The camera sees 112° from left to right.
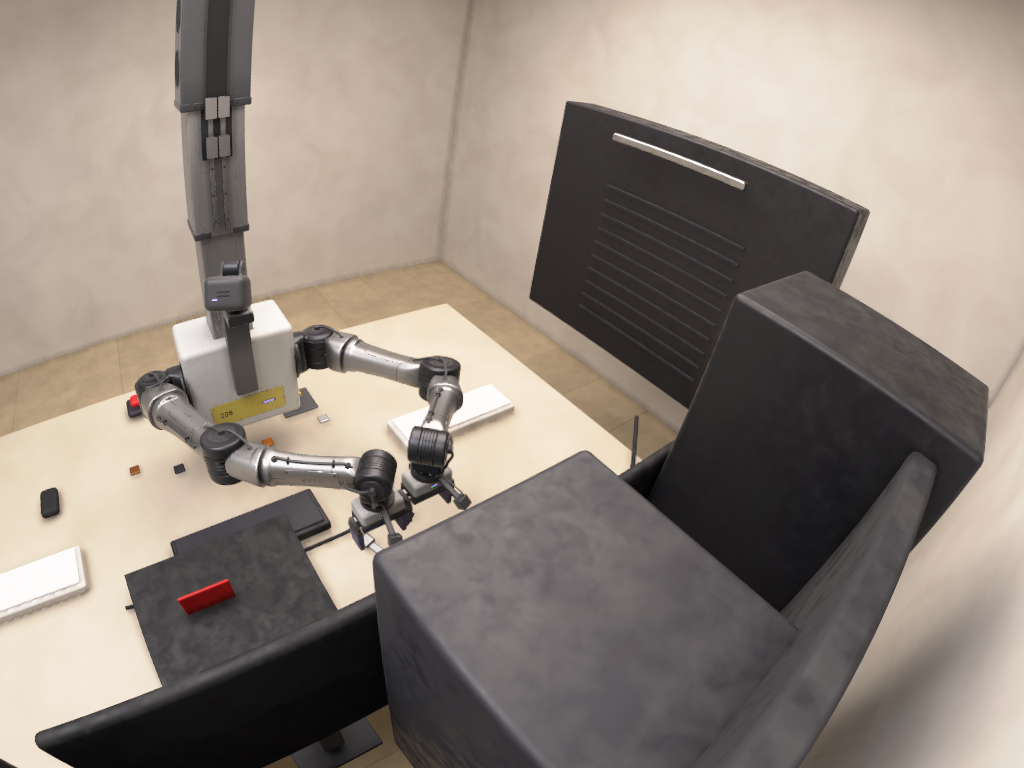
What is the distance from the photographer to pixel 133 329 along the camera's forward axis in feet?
9.959

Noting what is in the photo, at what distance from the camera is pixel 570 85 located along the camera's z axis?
2902 millimetres

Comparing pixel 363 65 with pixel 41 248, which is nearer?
pixel 41 248

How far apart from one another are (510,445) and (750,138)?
6.196 feet

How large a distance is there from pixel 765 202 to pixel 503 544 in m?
1.453

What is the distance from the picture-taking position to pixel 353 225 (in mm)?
3839

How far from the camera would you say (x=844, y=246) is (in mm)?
1304

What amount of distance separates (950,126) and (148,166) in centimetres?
423.2

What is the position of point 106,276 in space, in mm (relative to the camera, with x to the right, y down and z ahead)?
(-2688, -713, 2712)

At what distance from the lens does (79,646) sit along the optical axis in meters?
0.820

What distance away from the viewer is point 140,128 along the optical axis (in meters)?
2.381

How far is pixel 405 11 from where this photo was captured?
3.035m

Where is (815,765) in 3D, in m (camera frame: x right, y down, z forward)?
(0.720, 0.905, 0.868)

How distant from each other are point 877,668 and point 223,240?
77.23 inches

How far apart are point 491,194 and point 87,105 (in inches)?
114.76

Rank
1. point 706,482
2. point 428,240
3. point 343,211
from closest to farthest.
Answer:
point 706,482 → point 343,211 → point 428,240

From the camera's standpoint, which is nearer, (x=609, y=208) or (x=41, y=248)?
(x=609, y=208)

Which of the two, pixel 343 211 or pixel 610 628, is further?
pixel 343 211

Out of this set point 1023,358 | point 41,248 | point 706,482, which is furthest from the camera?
point 41,248

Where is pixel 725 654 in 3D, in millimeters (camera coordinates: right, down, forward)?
(200, 254, 421)

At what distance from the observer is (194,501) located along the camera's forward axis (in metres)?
1.245

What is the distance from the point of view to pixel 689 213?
66.59 inches

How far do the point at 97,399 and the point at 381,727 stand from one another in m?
2.511
